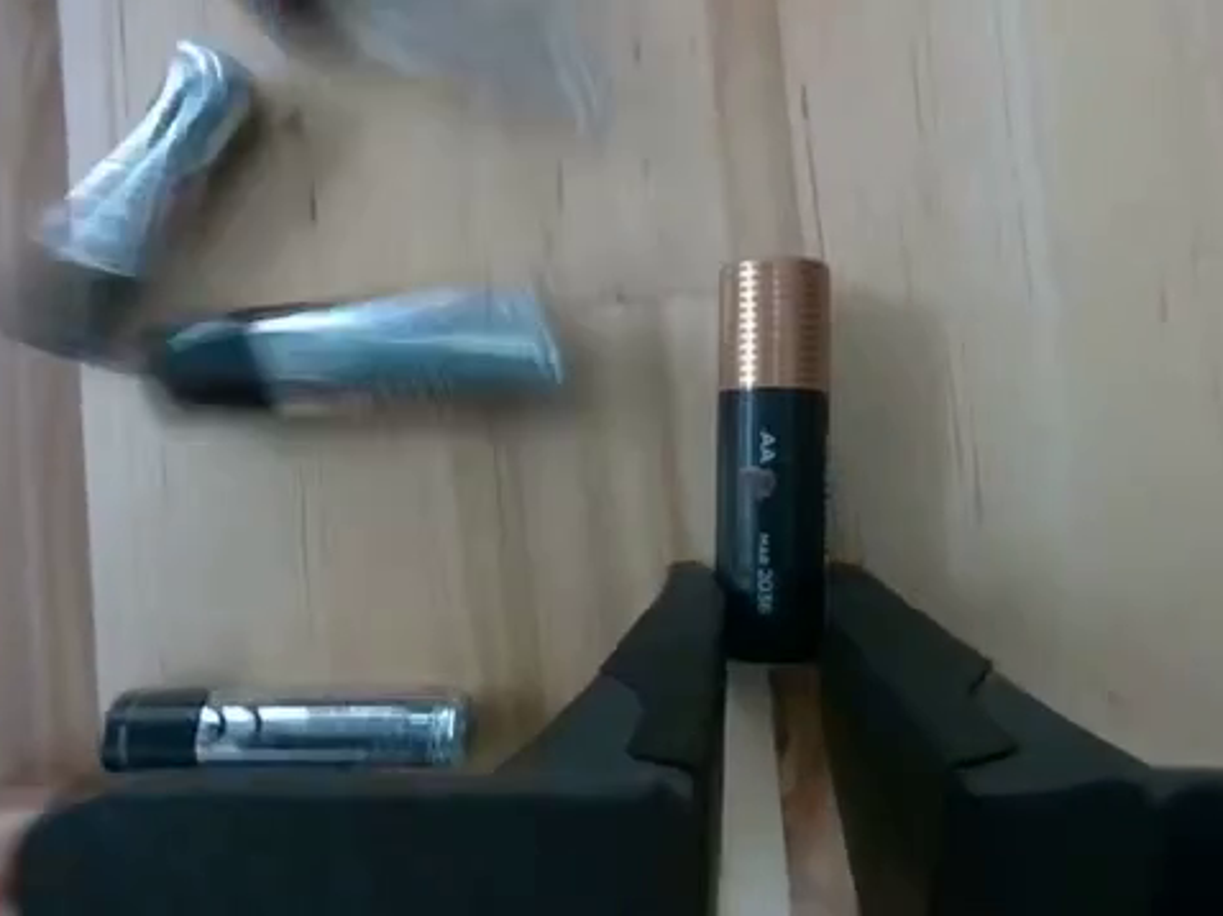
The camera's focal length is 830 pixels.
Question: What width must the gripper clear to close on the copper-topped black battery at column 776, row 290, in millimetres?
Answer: 12 millimetres

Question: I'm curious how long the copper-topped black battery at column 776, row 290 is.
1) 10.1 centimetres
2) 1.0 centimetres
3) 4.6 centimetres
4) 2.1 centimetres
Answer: 3

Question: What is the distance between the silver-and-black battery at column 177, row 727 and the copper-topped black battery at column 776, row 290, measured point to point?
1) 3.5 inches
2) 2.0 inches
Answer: 1

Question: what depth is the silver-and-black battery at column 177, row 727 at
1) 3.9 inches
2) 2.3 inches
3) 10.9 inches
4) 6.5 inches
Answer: 1

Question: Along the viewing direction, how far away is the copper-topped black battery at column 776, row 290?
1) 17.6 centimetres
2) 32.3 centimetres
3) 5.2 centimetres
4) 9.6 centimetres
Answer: 4

